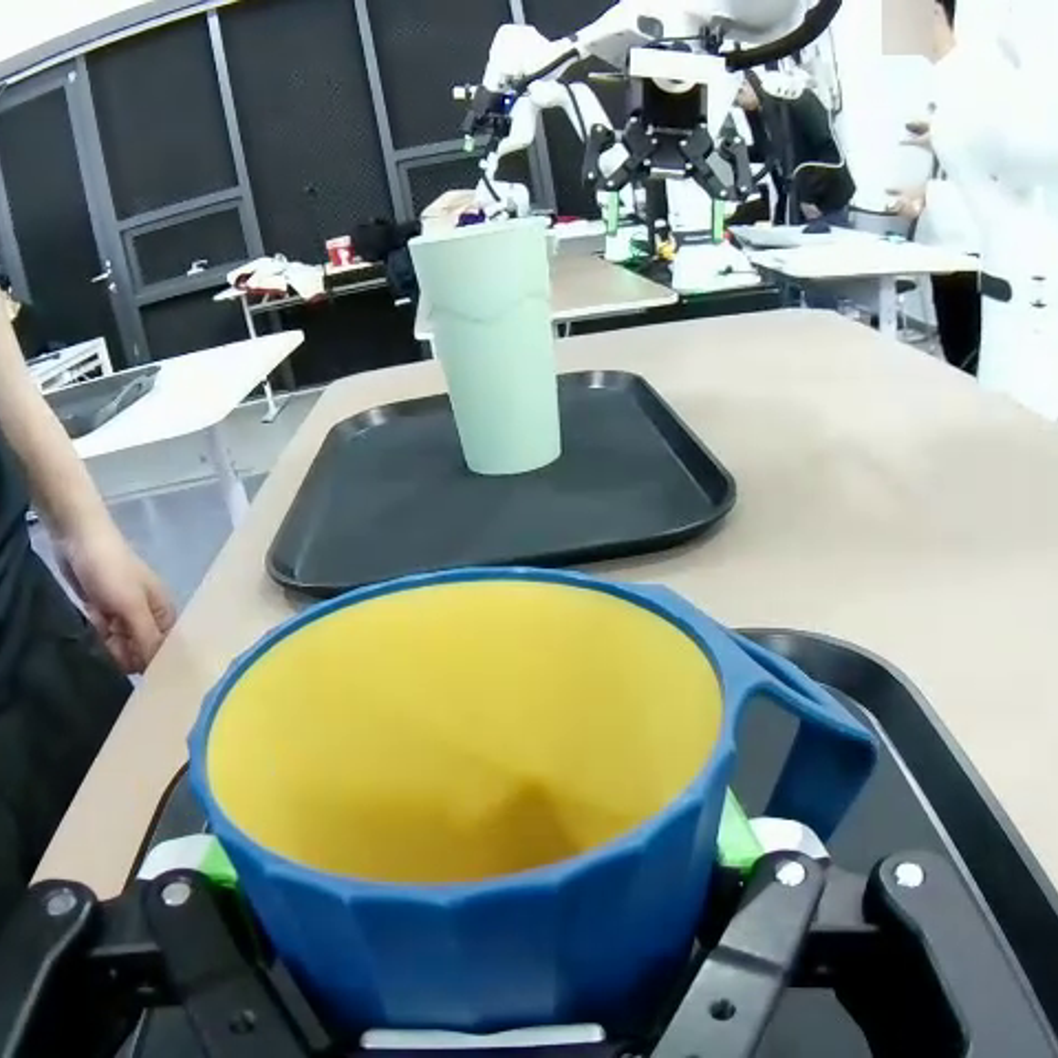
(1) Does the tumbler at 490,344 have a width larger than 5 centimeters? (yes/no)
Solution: yes
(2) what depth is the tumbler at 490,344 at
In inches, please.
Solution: approx. 18.8 inches
